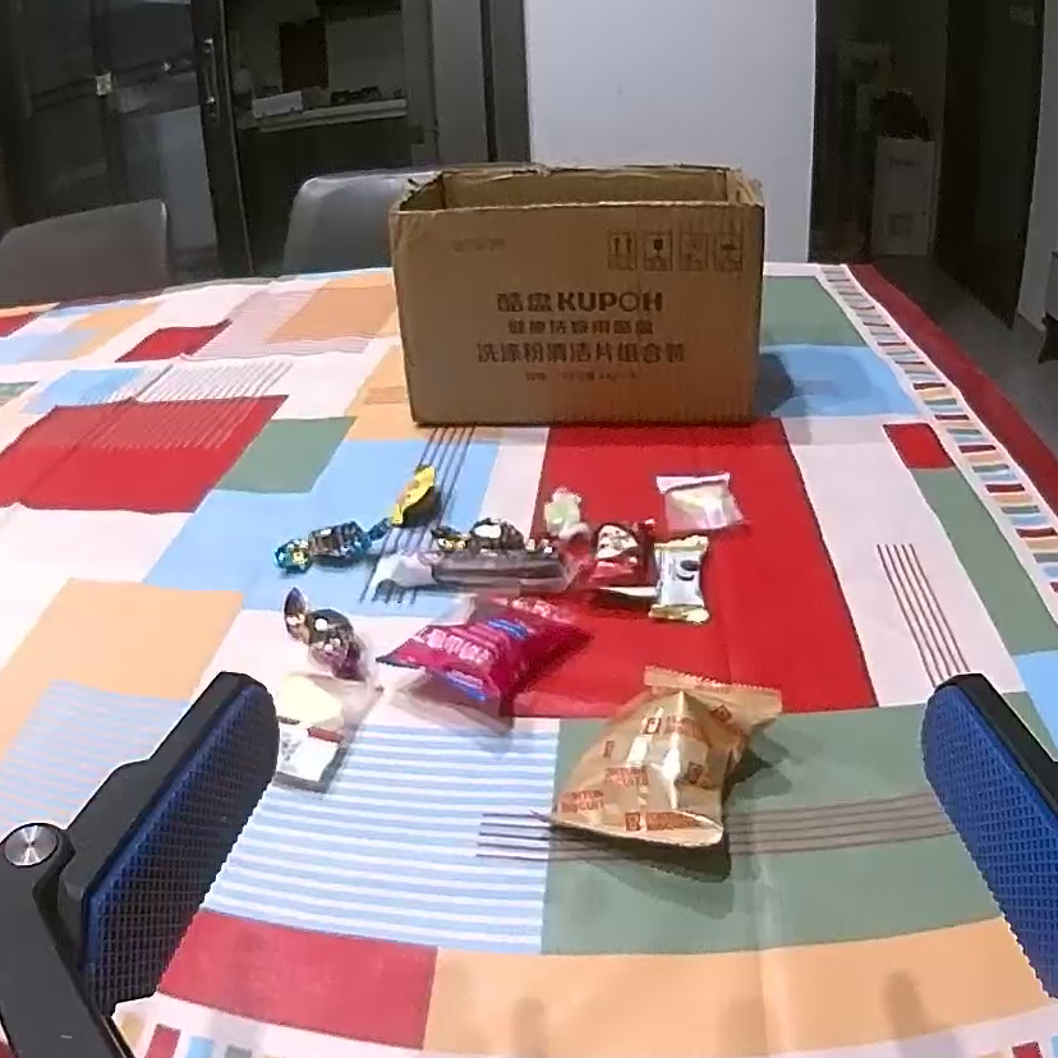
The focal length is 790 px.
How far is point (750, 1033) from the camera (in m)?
0.184
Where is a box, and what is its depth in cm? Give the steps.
Pixel: (576, 318)
Opposite edges: (396, 295), (762, 295)
Span in the image = 762 − 396 = 366 px
Actual span ≈ 22.9 cm
Depth = focal length × actual span ÷ span in the image = 790 × 22.9 ÷ 366 = 49.4 cm
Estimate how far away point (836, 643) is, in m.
0.337
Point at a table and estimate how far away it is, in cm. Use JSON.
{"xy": [846, 956], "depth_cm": 20.4}
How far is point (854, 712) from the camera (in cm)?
29.9
